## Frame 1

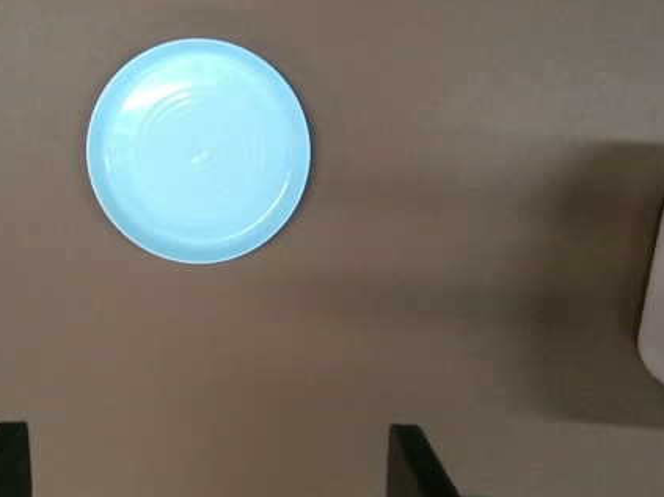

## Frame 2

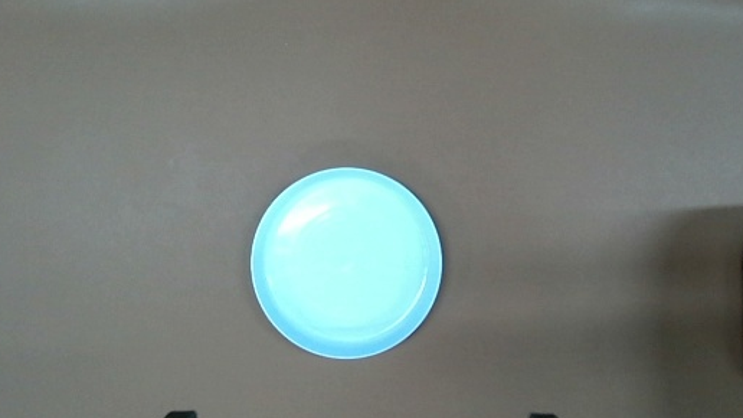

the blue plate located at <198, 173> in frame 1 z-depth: 522 mm
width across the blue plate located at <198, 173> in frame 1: 187 mm
